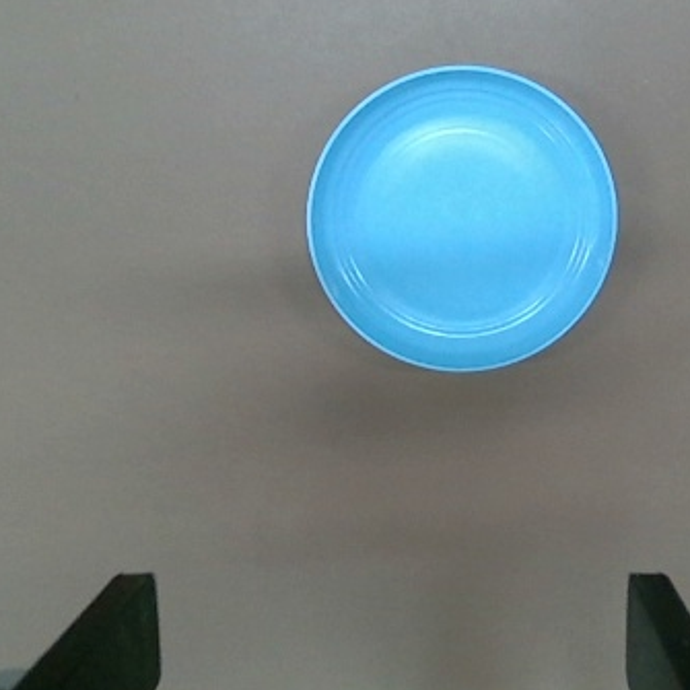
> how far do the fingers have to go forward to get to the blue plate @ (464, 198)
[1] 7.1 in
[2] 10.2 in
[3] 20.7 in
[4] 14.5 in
[4]
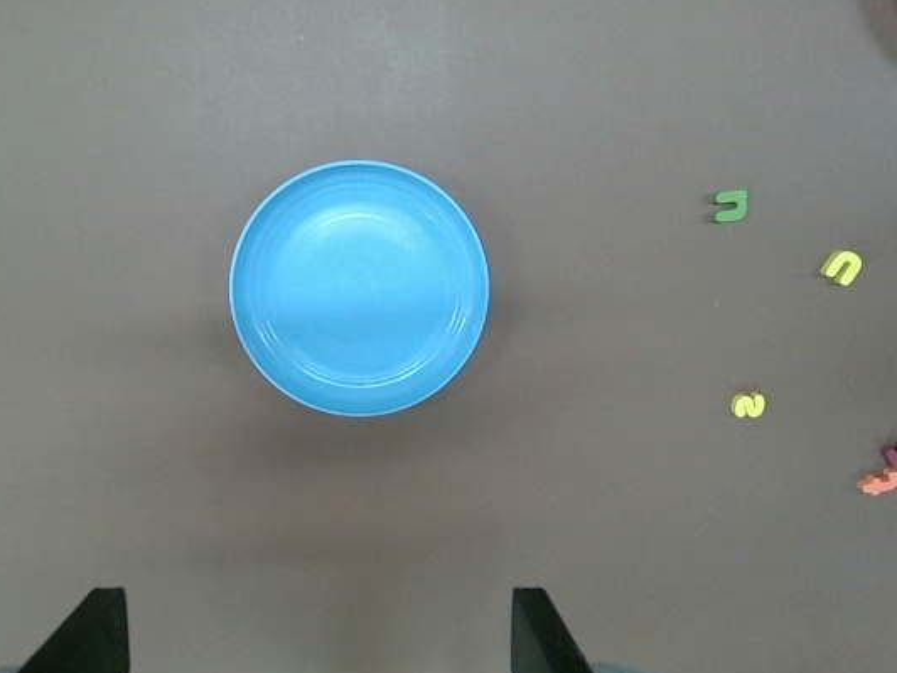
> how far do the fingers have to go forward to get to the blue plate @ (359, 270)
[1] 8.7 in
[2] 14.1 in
[2]
